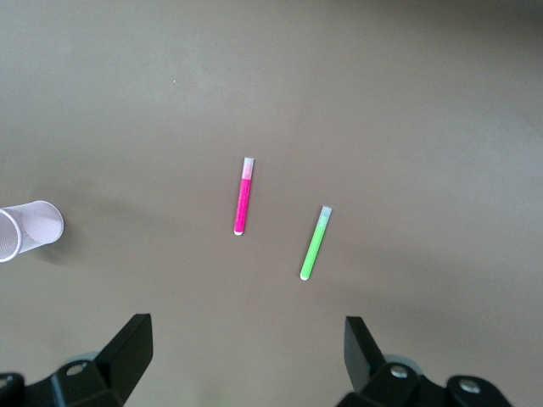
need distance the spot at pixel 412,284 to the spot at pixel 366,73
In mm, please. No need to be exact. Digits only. 354
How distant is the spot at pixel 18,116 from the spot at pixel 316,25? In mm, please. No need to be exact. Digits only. 543
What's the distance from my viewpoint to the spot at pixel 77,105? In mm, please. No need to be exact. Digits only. 567
